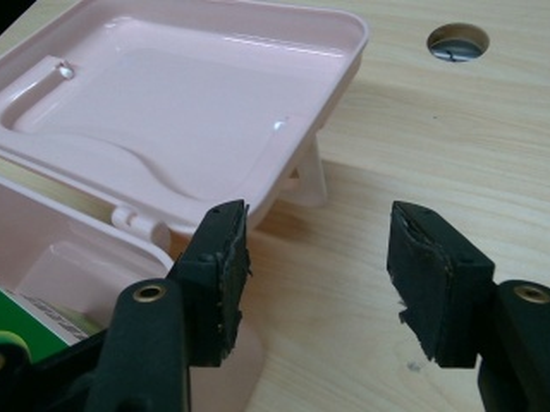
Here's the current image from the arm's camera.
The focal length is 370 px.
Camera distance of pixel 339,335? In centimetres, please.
22.4 centimetres.

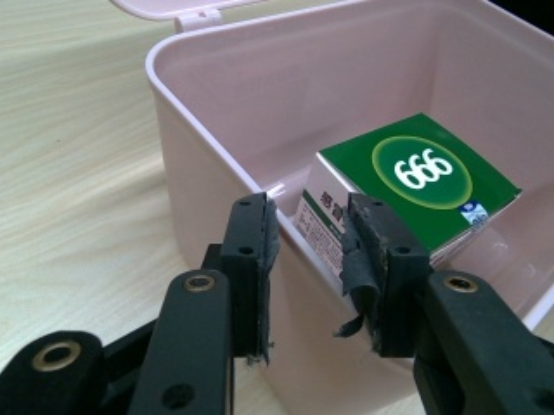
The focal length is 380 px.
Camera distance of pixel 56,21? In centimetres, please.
37.4 centimetres.

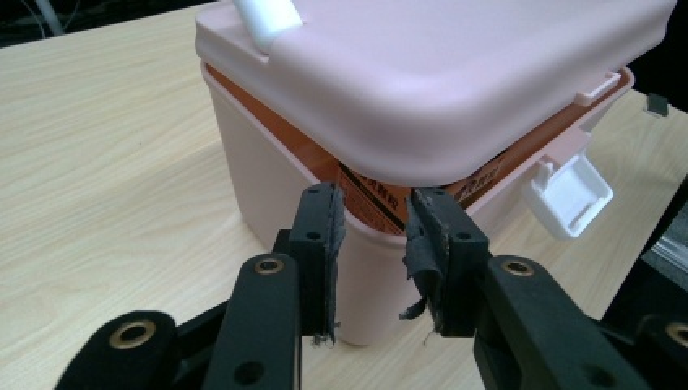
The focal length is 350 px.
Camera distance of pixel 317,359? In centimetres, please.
20.9 centimetres.

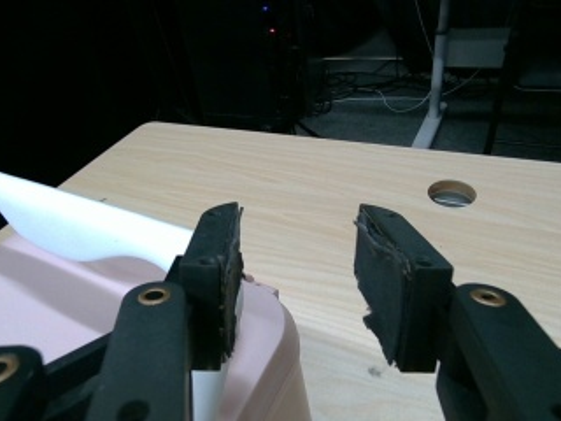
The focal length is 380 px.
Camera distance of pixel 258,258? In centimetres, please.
40.0 centimetres.

